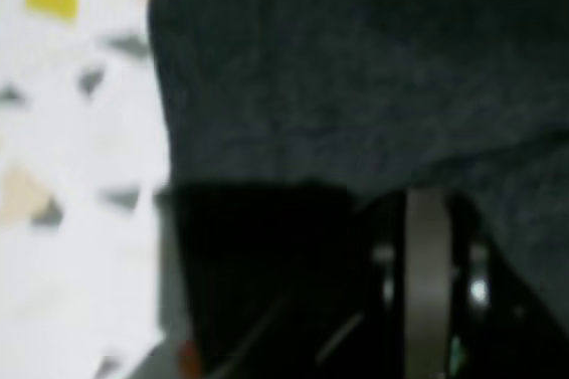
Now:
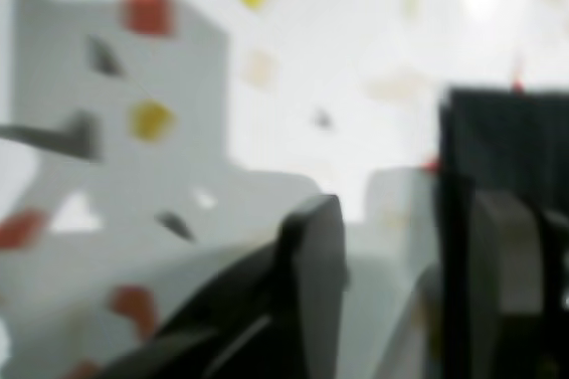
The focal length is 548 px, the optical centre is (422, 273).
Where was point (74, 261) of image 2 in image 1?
out of view
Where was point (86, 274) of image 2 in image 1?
out of view
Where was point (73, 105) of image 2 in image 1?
out of view
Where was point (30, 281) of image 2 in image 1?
out of view
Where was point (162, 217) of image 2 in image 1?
out of view
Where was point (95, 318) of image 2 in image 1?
out of view
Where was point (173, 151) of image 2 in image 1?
out of view
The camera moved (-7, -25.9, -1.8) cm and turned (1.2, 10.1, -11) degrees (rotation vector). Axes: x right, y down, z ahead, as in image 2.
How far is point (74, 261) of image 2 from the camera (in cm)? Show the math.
Match in image 1: out of view, so can't triangulate
Depth by eye ≈ 11.5 cm
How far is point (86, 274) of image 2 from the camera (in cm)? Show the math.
Match in image 1: out of view, so can't triangulate
Depth by eye ≈ 11.5 cm
